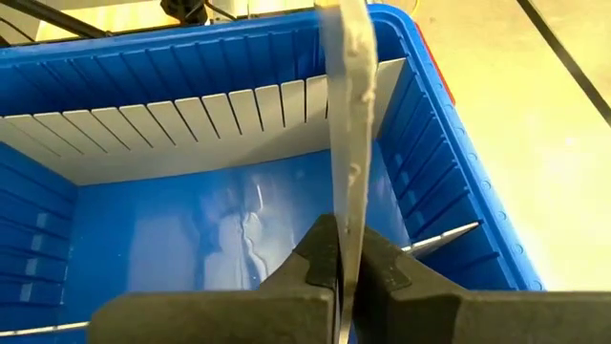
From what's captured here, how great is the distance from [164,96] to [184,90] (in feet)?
0.096

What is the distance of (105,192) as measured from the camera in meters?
0.483

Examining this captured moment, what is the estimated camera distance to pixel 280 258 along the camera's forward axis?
0.435 meters

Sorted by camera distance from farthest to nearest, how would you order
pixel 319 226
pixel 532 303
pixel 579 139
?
pixel 579 139 → pixel 319 226 → pixel 532 303

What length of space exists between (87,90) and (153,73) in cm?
8.9

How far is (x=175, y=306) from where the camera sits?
3.4 cm

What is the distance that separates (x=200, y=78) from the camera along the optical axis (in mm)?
403

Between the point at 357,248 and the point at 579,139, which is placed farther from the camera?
the point at 579,139

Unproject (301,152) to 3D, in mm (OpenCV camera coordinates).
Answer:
(-16, -32, 507)

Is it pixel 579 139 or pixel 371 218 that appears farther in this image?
pixel 579 139

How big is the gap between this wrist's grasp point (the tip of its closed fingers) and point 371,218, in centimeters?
36.5

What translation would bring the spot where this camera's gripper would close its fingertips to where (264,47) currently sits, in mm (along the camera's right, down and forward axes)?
(-68, -173, 272)

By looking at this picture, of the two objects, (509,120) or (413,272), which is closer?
(413,272)

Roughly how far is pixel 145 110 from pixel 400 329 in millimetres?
398

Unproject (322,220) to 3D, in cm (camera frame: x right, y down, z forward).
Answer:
(0.4, 1.5, 9.9)

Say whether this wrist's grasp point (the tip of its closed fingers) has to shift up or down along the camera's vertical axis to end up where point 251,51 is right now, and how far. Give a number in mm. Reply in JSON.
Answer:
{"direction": "up", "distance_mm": 170}

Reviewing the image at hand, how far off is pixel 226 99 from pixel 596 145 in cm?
190.8

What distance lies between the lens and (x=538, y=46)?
1.806m

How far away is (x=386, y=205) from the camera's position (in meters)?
0.468

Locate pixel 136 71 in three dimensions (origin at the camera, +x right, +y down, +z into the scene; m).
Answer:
(-0.218, -0.125, 0.380)

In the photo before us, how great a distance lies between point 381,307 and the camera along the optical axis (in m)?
0.062

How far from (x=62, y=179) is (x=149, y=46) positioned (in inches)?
10.29

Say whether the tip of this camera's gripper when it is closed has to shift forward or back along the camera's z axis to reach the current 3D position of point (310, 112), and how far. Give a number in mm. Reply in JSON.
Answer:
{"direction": "forward", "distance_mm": 317}

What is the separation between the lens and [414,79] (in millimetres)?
379

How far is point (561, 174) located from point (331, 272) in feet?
5.973

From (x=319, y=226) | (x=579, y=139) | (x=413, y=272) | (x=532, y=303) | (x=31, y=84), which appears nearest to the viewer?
(x=532, y=303)

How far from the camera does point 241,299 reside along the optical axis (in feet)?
0.113
